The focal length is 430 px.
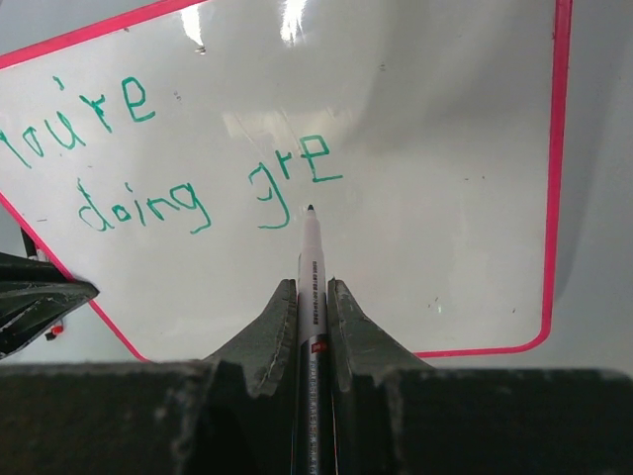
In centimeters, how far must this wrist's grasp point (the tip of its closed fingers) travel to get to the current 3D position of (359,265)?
13.8

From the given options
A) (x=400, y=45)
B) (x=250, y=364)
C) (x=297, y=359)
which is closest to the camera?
(x=250, y=364)

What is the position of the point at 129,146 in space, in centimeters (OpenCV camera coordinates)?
(-11.0, -5.3, 24.8)

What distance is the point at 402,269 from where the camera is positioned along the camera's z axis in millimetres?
282

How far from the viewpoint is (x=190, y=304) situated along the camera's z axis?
33.6cm

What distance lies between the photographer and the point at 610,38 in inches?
13.35

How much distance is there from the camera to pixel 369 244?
27.2 centimetres

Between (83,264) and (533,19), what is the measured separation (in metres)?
0.328

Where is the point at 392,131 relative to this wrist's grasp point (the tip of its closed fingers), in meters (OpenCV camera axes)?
(0.040, -0.073, 0.072)

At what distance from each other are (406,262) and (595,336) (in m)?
0.166

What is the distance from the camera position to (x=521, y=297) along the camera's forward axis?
28.3 cm

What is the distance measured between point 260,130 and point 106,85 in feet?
0.278

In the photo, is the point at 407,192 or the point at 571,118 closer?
the point at 407,192

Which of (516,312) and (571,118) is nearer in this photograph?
(516,312)

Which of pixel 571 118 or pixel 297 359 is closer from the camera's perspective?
pixel 297 359

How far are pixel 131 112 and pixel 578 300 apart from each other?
0.336 metres

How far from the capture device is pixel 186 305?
0.337m

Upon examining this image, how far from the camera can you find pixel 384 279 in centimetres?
28.9

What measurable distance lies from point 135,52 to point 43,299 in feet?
0.715

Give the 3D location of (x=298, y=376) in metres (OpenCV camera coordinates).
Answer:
(-0.004, 0.033, 0.102)

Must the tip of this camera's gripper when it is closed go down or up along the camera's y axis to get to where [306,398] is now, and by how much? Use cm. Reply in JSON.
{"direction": "down", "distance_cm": 1.9}

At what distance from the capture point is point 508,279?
0.275 m

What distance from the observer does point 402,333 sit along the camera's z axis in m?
0.322

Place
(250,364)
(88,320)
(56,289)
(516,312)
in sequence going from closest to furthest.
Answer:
(250,364)
(516,312)
(56,289)
(88,320)

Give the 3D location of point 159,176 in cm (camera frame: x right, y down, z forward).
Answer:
(-9.6, -3.7, 26.0)

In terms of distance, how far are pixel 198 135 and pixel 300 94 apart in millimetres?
64

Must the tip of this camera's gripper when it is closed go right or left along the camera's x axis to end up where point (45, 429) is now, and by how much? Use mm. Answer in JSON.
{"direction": "left", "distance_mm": 19}
